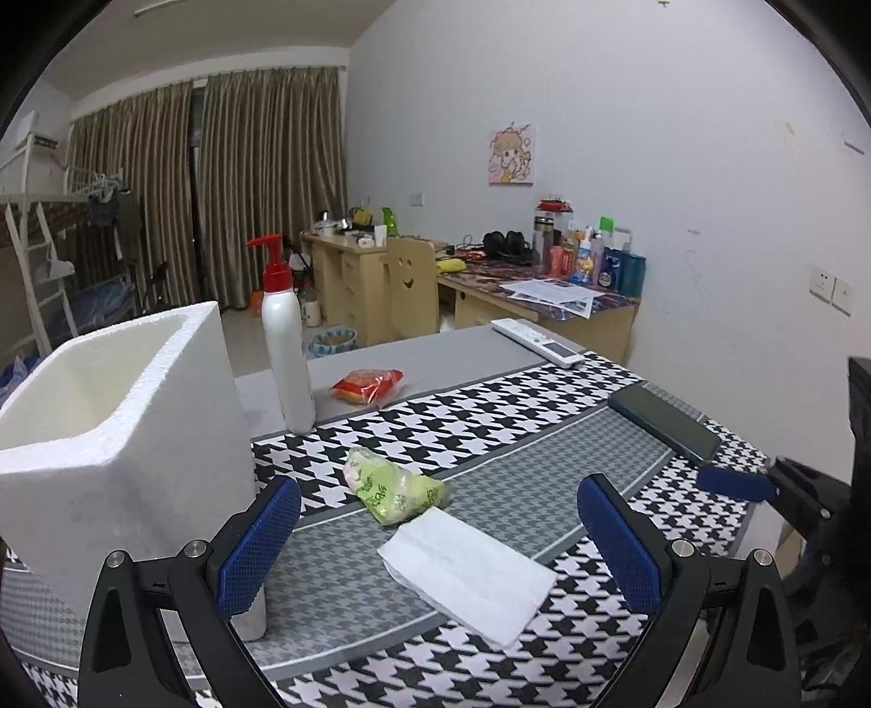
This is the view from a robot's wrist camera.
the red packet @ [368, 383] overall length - 3 in.
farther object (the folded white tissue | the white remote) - The white remote.
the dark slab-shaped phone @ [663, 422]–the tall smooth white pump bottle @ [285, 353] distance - 17 in.
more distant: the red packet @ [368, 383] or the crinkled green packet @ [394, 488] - The red packet.
